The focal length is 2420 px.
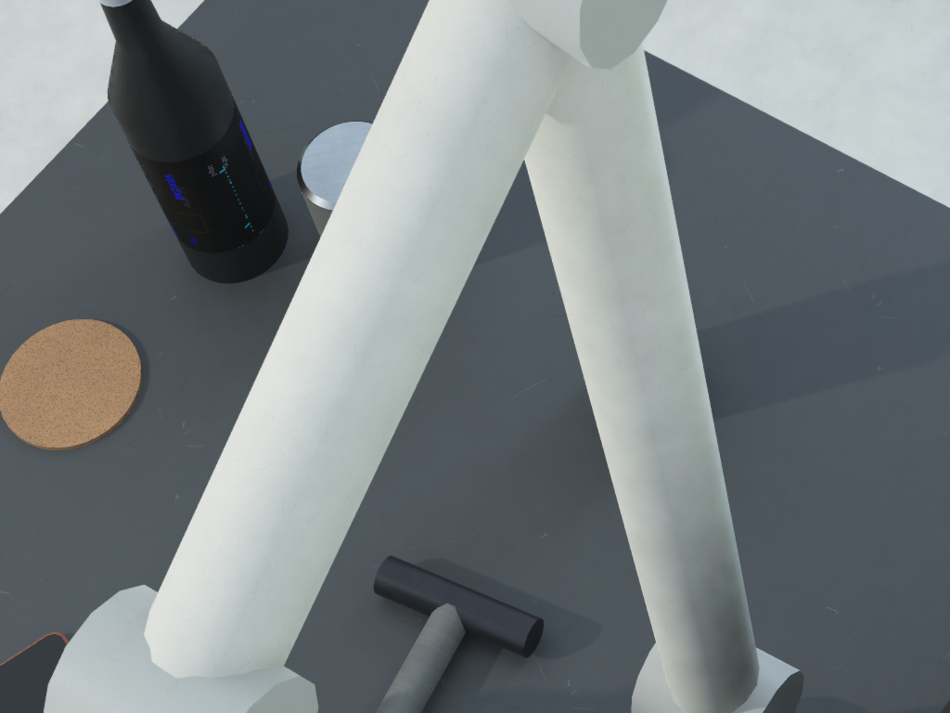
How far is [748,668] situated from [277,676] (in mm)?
496

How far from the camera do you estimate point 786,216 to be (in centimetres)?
166.1

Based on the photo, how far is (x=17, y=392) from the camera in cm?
169.5

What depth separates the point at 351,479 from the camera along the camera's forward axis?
0.829 meters

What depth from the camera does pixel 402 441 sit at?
63.93 inches

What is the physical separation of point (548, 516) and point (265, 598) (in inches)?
29.63

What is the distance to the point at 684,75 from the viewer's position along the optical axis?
1.738 meters

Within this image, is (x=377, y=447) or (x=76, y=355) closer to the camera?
(x=377, y=447)

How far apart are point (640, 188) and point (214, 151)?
2.425 feet

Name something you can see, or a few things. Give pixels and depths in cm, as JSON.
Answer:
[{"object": "coaster", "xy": [70, 384], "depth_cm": 169.0}]

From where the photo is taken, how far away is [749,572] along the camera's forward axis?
60.25 inches

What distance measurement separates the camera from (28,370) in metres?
1.702

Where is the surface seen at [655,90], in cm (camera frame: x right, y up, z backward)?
(13.0, 19.1, -173.5)

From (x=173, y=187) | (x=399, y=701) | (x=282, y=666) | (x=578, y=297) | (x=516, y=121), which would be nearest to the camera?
(x=516, y=121)

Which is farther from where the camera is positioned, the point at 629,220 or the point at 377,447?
the point at 629,220

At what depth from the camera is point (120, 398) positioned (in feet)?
5.500

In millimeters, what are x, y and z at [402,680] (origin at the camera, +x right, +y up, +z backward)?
(-45, -202, -1507)

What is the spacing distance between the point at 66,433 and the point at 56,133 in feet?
4.709
